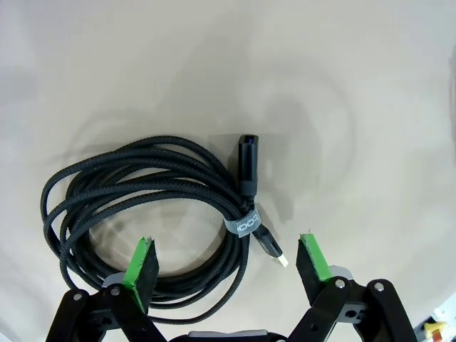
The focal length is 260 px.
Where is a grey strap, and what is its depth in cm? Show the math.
Pixel: (242, 224)
Endpoints: (228, 230), (260, 218)
Apparent size = √((260 - 228)² + (230 - 218)²) = 34 px
Real size ≈ 1.9 cm
Distance from the camera = focal length · real size / apparent size = 260 · 1.9 / 34 = 14.5 cm
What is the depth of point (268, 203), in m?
0.160
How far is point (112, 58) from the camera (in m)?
0.118
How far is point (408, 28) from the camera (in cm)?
12.8
